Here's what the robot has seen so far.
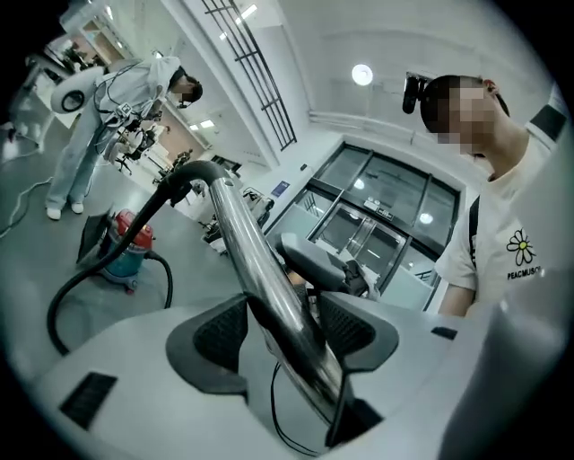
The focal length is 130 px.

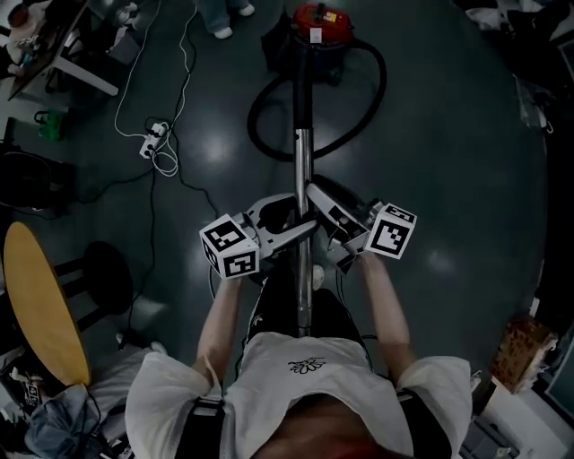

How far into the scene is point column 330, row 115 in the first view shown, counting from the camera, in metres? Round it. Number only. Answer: 3.2
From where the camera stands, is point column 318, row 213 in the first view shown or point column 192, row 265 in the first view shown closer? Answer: point column 192, row 265 in the first view shown
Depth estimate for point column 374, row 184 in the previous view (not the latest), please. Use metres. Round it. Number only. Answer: 2.9
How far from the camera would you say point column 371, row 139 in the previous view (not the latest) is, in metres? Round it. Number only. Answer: 2.9
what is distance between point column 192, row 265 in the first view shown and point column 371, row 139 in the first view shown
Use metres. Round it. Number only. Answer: 4.7
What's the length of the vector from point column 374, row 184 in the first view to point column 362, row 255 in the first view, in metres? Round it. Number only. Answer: 1.8
